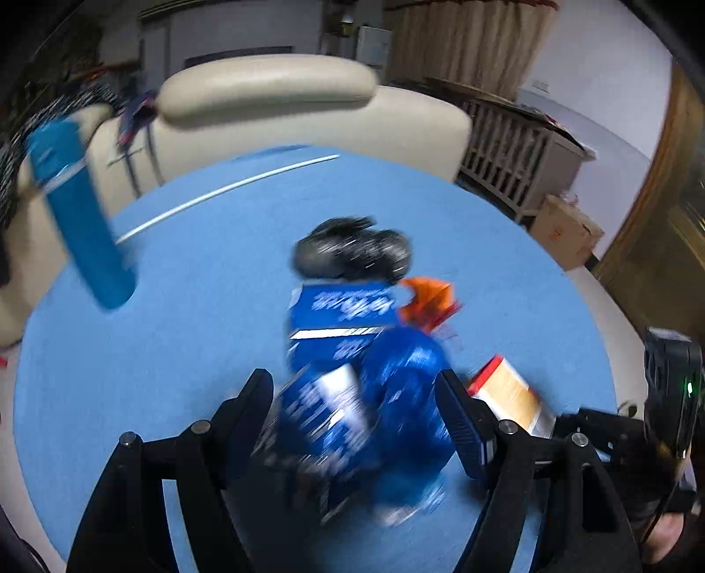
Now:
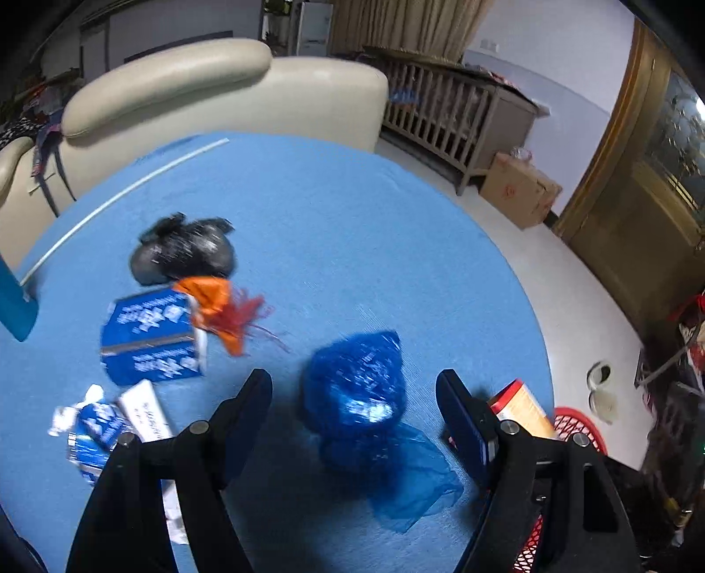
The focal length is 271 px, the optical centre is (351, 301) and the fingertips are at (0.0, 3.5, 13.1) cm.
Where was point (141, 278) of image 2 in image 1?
[311, 270]
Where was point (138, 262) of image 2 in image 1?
[311, 254]
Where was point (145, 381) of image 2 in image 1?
[348, 366]
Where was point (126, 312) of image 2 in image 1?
[319, 299]
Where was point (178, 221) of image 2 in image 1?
[362, 224]
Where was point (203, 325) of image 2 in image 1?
[404, 320]
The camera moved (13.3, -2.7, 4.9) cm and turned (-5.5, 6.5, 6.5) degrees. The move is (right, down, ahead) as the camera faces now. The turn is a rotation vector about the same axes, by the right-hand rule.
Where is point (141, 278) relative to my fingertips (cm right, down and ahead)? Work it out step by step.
In image 1: (311, 270)
Lens distortion: too large to triangulate
Depth by eye ≈ 21.0 cm
Right of the camera ≈ -21.0 cm
Down from the camera ≈ -2.3 cm
Offset = (right, down, depth) - fingertips = (-21.0, -2.3, 21.0) - (0.0, 3.5, 13.1) = (-21.0, -5.8, 7.9) cm
Between the fingers? no
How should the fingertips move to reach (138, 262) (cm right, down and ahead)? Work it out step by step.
In image 1: (311, 254)
Lens distortion: too large to triangulate
Depth by eye ≈ 20.2 cm
Right of the camera ≈ -20.8 cm
Down from the camera ≈ -3.9 cm
Offset = (right, down, depth) - fingertips = (-20.8, -3.9, 20.2) - (0.0, 3.5, 13.1) = (-20.8, -7.4, 7.1) cm
Between the fingers? no
